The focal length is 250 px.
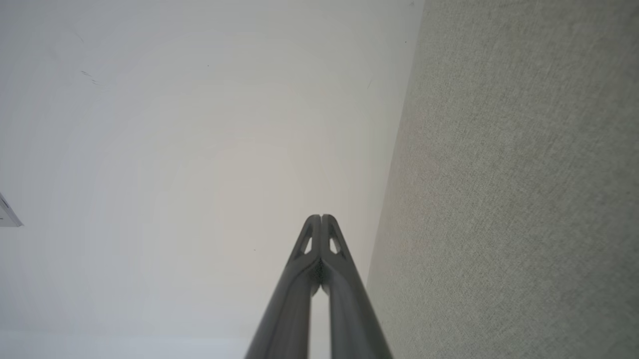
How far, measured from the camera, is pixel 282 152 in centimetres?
57.5

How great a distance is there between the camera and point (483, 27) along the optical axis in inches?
7.22

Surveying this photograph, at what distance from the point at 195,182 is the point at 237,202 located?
0.111 meters

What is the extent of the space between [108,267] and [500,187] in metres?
0.899

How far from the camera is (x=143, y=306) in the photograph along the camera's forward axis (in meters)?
0.738

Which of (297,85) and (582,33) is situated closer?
(582,33)

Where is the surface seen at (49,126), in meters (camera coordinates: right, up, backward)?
(-0.574, 0.110, -0.494)

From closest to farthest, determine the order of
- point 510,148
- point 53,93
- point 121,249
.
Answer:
point 510,148, point 53,93, point 121,249

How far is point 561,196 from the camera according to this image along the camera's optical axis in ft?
0.407

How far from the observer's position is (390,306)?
1.283ft

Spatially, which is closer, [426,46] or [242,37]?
[426,46]

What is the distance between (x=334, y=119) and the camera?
0.563 metres

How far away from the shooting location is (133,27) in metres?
0.435

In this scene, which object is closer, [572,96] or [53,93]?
[572,96]

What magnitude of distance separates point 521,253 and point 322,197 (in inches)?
19.22

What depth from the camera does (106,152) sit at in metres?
0.534

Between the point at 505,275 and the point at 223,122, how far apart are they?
54.0 centimetres

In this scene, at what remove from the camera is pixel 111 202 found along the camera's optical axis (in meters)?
0.588

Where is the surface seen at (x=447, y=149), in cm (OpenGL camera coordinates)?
(11.8, 2.7, -22.9)

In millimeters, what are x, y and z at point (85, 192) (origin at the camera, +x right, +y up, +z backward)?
(-561, -33, -569)

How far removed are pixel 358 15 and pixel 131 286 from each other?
92.3cm

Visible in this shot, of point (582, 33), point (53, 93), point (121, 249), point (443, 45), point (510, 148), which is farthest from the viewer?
point (121, 249)

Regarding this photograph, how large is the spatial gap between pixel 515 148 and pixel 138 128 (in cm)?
63.8
